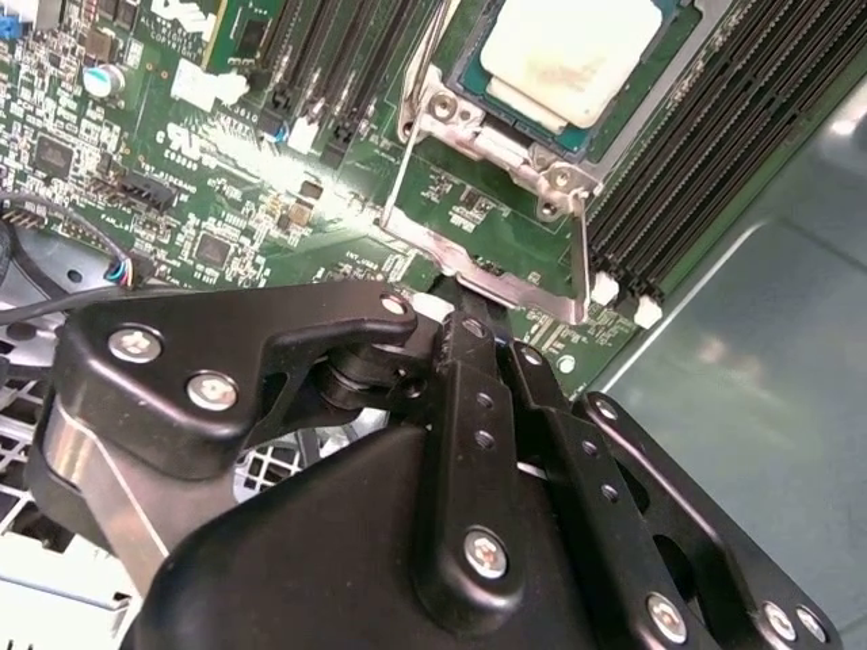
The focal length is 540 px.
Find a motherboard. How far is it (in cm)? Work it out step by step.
Position in the image: (239, 138)
Edges: (46, 197), (743, 197)
Apparent span = 743 − 46 = 697 px
Real span ≈ 24.6 cm
Depth = focal length × real span / apparent span = 540 × 24.6 / 697 = 19.1 cm
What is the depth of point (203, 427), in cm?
6.4
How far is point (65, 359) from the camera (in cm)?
6.6
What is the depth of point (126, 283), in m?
0.186
